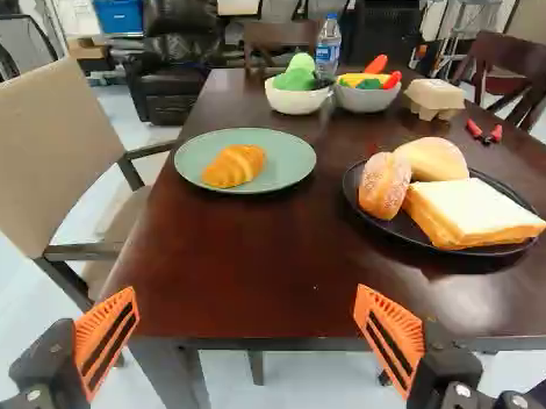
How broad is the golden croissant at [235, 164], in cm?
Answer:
About 7.3 centimeters.
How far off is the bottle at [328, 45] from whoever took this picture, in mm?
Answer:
About 746 millimeters.
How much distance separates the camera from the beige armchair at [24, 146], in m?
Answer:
About 0.519 meters.
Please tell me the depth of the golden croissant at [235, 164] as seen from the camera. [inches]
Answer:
About 17.5 inches.
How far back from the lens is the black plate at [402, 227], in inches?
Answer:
About 14.8 inches.
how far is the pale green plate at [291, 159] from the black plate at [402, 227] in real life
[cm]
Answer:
About 22.8 centimeters.
